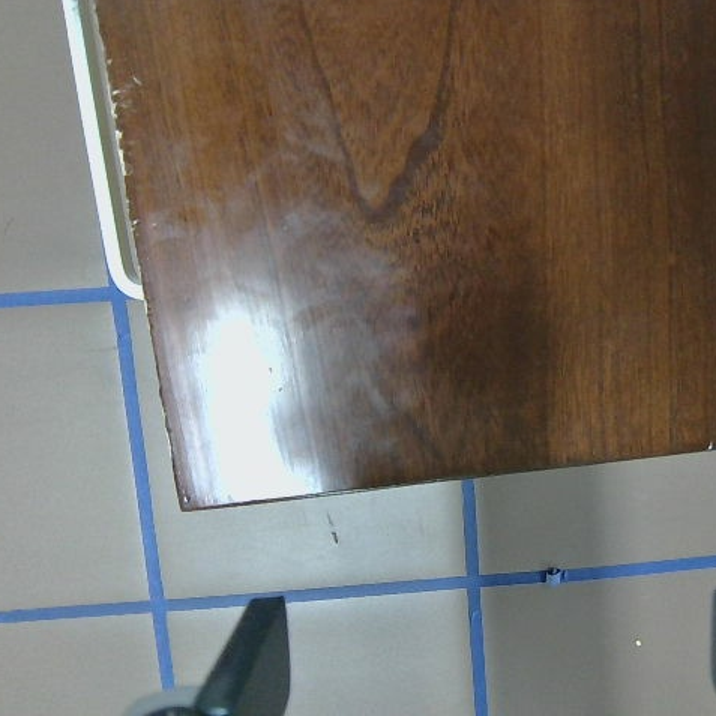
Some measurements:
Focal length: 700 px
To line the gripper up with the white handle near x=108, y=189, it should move 17 centimetres left and 12 centimetres up.
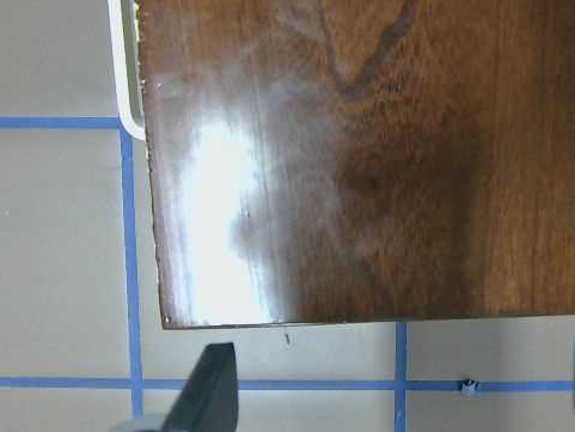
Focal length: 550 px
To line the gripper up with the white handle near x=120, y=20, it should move 15 centimetres left and 11 centimetres up.
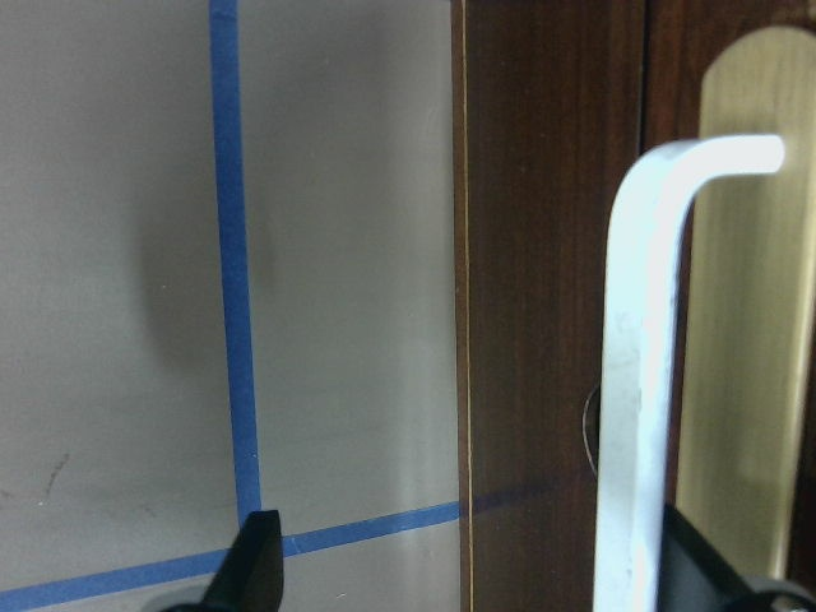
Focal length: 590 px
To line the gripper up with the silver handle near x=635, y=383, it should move 3 centimetres right and 5 centimetres up.
